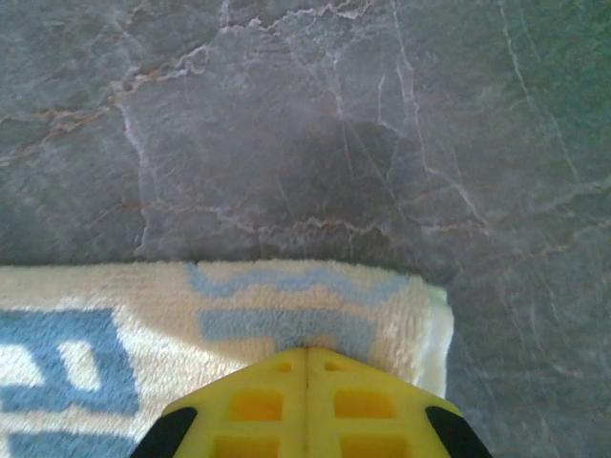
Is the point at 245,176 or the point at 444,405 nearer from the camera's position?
the point at 444,405

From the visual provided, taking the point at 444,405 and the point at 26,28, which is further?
the point at 26,28

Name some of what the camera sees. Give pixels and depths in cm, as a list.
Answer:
- towel (286, 305): 9.1 cm

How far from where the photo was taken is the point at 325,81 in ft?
0.290

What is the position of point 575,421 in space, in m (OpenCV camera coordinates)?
(0.068, 0.050, 0.095)

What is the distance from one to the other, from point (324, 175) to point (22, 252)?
0.088 meters

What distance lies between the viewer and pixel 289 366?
0.263 feet

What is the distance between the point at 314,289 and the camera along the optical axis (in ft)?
0.296

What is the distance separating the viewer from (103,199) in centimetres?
9.9

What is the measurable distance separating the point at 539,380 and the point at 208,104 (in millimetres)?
109

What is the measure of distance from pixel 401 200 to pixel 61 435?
113mm

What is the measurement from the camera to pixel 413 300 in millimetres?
88

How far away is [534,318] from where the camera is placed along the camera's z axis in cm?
9.2

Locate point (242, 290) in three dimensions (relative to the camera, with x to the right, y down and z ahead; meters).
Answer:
(-0.017, 0.016, 0.093)

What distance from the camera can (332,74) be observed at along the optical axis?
0.289 ft

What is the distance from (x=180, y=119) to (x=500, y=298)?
0.092m

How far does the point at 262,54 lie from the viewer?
0.292 ft
